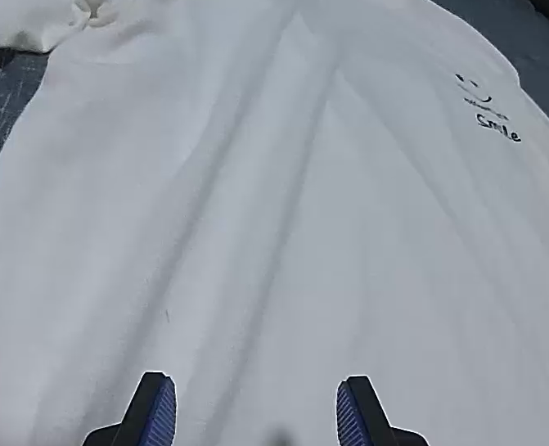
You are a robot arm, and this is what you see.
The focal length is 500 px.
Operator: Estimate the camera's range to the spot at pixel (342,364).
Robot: It's roughly 6.9 in from the lens.
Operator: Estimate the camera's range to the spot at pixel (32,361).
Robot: It's roughly 4.9 in from the lens.
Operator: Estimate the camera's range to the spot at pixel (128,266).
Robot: It's roughly 6.2 in from the lens.
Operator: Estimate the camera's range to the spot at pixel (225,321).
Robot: It's roughly 6.4 in from the lens.
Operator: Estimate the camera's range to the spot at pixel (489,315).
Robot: It's roughly 9.1 in from the lens.
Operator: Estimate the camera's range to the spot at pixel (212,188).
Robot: It's roughly 7.6 in from the lens.
